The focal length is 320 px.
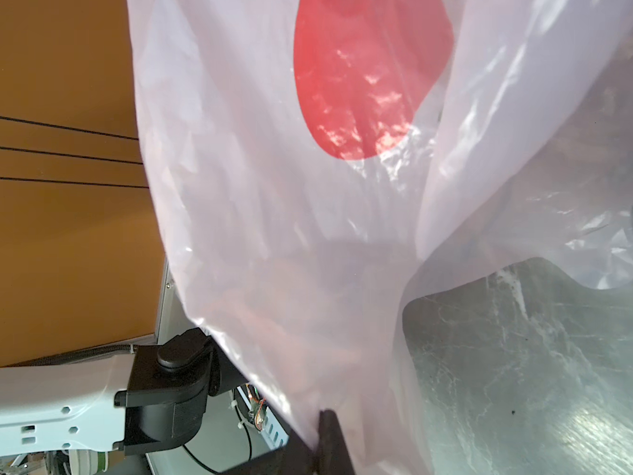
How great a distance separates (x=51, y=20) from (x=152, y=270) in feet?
1.218

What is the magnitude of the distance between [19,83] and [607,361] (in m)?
0.607

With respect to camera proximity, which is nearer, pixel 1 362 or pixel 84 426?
pixel 84 426

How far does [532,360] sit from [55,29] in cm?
57.6

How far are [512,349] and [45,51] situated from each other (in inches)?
22.23

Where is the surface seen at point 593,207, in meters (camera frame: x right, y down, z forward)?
(0.148, -0.015, 0.168)

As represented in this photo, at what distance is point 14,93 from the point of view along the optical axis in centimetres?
39.4

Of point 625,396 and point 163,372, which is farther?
point 163,372

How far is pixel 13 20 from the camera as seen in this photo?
369 mm

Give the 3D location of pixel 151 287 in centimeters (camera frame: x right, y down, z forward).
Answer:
(-31.9, 9.2, 62.1)

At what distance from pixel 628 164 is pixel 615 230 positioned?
0.102 ft

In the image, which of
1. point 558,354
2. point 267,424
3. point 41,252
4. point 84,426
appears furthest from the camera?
point 41,252

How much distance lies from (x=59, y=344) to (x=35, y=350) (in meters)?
0.031

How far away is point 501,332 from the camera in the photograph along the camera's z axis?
202 millimetres

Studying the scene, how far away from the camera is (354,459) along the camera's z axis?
0.317ft

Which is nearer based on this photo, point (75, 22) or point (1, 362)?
point (75, 22)

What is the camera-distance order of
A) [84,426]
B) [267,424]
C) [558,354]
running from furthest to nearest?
1. [267,424]
2. [84,426]
3. [558,354]

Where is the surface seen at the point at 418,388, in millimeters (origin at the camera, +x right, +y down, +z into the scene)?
(79, 110, 245)

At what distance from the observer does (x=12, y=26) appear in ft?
1.215

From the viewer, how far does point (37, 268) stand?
0.486m

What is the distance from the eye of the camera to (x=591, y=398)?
0.171 m

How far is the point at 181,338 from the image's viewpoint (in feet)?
1.060

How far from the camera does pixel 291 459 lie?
73mm
